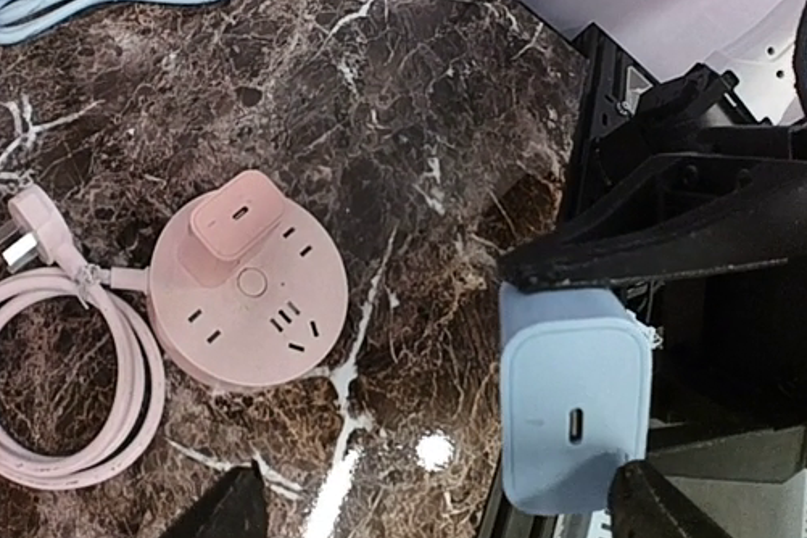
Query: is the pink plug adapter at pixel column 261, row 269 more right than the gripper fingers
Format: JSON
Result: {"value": false}
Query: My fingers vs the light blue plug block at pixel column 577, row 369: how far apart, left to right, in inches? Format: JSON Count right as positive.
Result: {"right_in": 0.9}
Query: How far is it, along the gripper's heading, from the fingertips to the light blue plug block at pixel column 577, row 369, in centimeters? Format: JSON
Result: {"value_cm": 1.1}
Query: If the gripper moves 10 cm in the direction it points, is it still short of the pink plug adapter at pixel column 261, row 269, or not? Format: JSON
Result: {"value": true}
